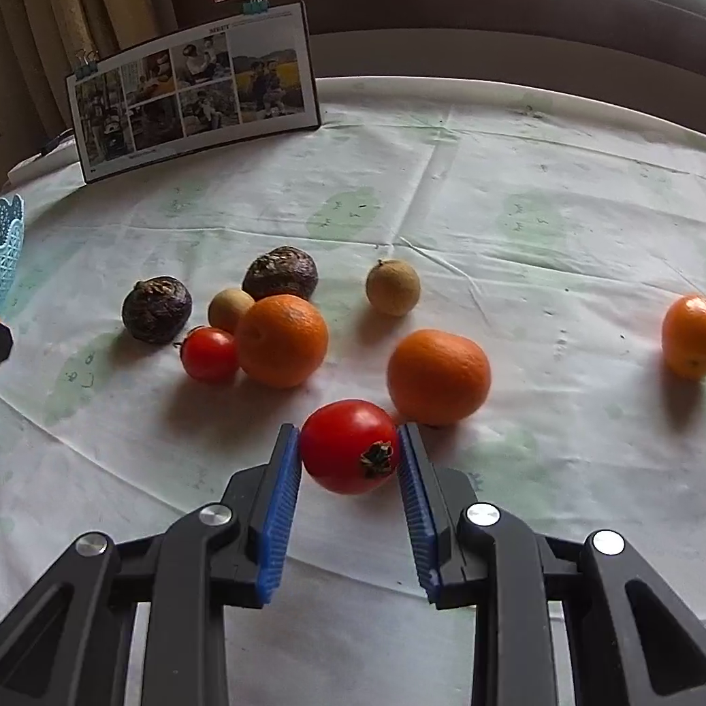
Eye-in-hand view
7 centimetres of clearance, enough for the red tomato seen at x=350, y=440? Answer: yes
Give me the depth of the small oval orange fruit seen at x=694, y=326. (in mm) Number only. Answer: 139
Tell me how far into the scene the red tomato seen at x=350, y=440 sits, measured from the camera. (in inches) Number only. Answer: 4.1
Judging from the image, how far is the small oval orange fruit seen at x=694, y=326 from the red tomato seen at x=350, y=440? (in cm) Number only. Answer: 15.9
